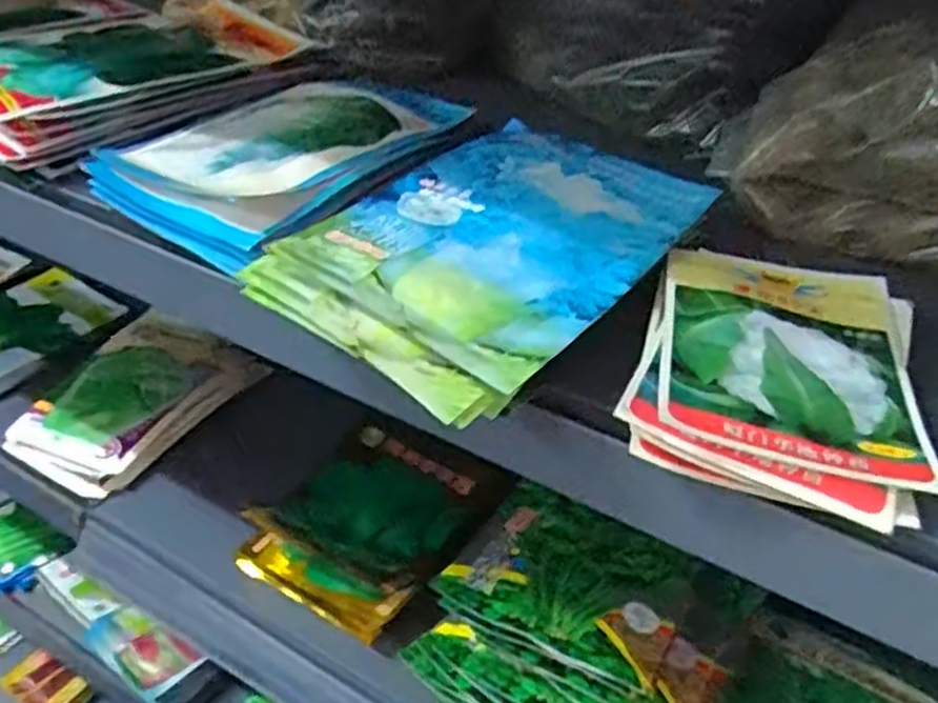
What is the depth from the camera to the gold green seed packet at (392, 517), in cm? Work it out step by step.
Edges: (236, 563), (516, 479)
Actual span across the view ≈ 22.7 cm
Span in the image = √((516 - 236)² + (563 - 479)²) = 292 px
Focal length ≈ 810 px
Depth = focal length × actual span / span in the image = 810 × 22.7 / 292 = 63.0 cm
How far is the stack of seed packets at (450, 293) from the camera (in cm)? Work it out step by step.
Edges: (240, 280), (719, 194)
Actual span across the view ≈ 20.5 cm
Span in the image = √((719 - 240)² + (280 - 194)²) = 487 px
Depth = focal length × actual span / span in the image = 810 × 20.5 / 487 = 34.1 cm
